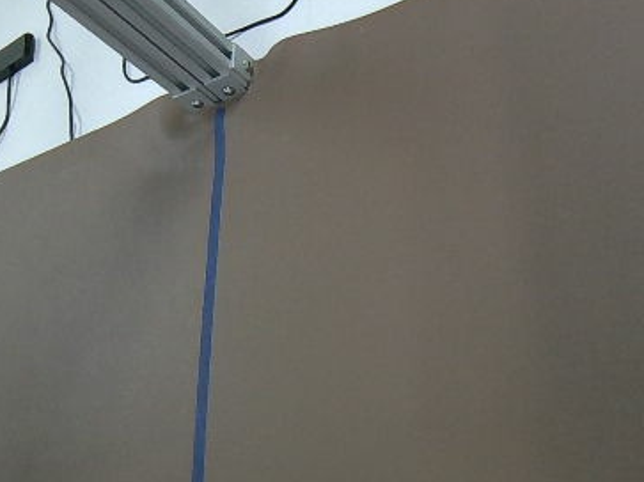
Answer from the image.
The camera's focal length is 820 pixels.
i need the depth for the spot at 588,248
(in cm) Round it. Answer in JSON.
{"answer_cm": 47}
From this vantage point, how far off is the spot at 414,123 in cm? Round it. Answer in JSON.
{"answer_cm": 58}
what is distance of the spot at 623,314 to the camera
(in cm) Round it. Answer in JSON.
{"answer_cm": 44}
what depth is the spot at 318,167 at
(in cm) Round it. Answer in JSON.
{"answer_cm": 62}
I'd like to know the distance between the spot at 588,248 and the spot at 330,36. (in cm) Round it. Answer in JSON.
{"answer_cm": 30}
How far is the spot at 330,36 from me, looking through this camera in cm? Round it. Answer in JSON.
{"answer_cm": 67}
